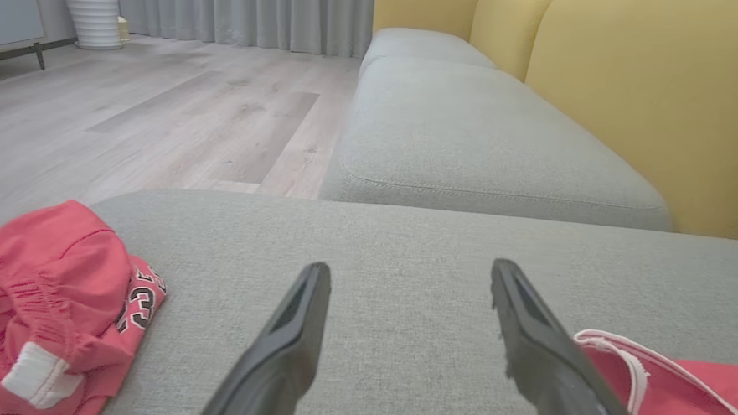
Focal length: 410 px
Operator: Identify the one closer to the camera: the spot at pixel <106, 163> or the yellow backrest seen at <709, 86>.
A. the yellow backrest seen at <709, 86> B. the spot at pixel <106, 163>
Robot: A
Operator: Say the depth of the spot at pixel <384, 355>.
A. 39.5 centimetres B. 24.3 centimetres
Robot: B
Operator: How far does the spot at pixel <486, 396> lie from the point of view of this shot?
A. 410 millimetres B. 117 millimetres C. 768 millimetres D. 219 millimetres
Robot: D
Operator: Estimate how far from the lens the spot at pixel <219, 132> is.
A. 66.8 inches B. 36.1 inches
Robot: A
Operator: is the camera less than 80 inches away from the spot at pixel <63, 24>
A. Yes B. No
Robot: B
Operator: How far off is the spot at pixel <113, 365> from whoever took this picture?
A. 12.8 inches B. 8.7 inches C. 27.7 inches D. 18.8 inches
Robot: B
